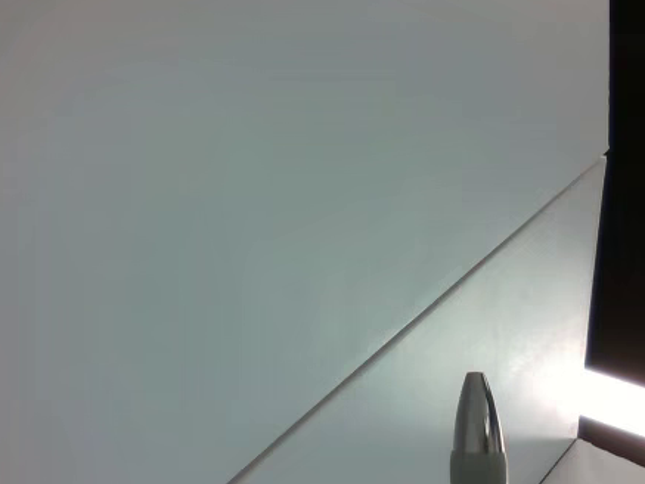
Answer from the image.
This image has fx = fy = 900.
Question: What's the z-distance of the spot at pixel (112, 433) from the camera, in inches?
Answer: Approximately 19.5 inches.

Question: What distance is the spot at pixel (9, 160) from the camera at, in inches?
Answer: Approximately 15.9 inches.

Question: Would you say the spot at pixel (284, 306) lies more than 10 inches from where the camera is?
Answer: Yes.

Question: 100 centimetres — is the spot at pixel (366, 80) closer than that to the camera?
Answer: Yes.

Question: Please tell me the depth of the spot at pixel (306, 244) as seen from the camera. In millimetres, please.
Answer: Approximately 591 millimetres.

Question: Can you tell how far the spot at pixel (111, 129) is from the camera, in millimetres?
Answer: Approximately 445 millimetres.

